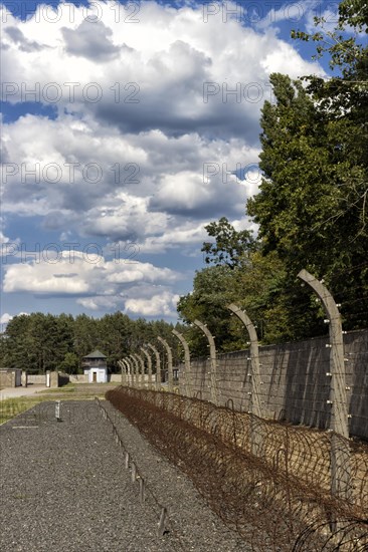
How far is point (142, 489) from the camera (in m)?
10.547
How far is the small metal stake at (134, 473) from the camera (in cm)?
1243.0
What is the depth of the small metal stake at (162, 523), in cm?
821.9
